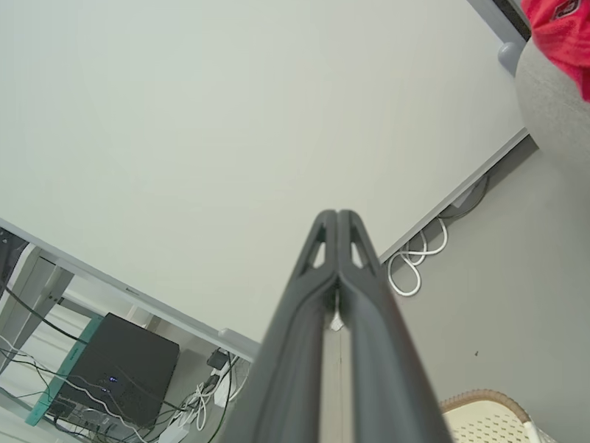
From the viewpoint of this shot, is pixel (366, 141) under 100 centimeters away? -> Yes
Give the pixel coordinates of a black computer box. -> (116, 374)
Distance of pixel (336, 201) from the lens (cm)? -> Approximately 79.1 centimeters.
